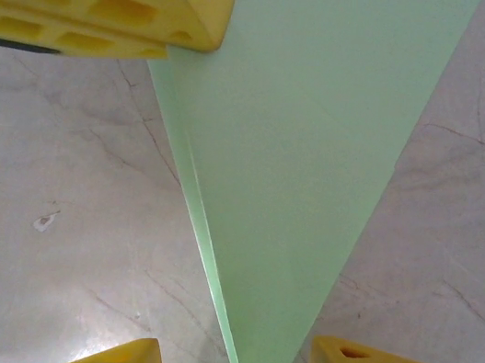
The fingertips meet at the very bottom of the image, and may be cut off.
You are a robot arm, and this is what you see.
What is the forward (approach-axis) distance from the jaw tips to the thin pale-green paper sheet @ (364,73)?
6 cm more.

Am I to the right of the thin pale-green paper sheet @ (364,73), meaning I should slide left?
no

